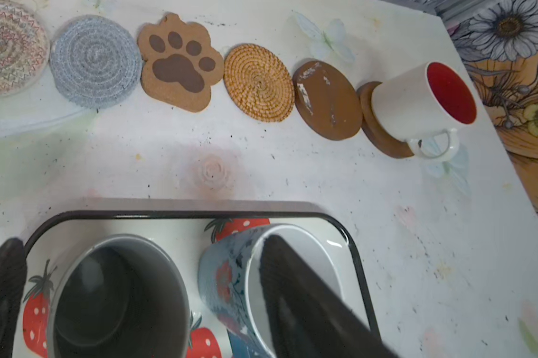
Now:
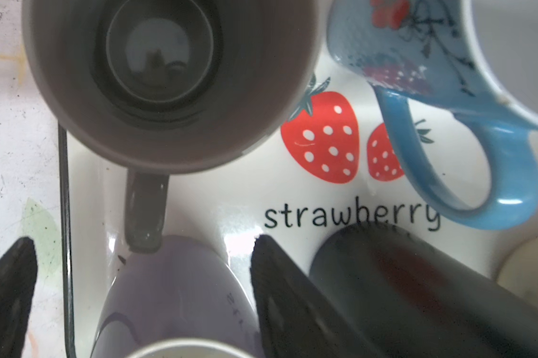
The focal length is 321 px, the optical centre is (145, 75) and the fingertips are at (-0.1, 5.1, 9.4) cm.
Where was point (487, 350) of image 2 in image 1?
out of view
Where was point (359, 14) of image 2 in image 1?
[212, 281]
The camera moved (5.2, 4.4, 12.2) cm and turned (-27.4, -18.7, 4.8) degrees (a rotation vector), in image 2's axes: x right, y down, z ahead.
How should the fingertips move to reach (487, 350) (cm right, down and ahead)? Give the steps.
In image 1: out of view, so can't triangulate
Estimated depth ~ 11.0 cm
Right of the camera ~ 11.8 cm
Down from the camera ~ 8.8 cm
From the fingertips = (right, down, depth) - fingertips = (11.8, 8.8, 11.0) - (-0.1, 5.1, 9.4) = (11.9, 3.7, 1.6) cm
Between the fingers? no
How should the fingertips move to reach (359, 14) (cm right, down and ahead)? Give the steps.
In image 1: (212, 281)
Lens distortion: small, but non-square pixels can throw off triangulation
Estimated depth ~ 14.9 cm
Right of the camera ~ 10.0 cm
Down from the camera ~ -2.6 cm
From the fingertips = (right, down, depth) - fingertips = (10.0, -2.6, 14.9) - (-0.1, 5.1, 9.4) = (10.1, -7.7, 5.5) cm
Between the fingers? no
